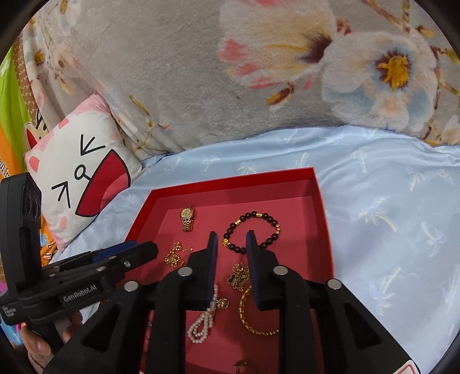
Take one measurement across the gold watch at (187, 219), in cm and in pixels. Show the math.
Physical span ~ 3.8 cm
Edges: (187, 206), (187, 232)
Apparent span = 232 - 206 = 26 px
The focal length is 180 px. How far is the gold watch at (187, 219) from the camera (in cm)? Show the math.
Depth = focal length * physical span / apparent span = 180 * 3.8 / 26 = 26.3 cm
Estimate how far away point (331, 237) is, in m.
0.172
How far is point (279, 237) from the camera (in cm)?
19.7
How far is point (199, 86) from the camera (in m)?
0.263
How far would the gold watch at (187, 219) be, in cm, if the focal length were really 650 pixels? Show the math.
Depth = focal length * physical span / apparent span = 650 * 3.8 / 26 = 95.0 cm
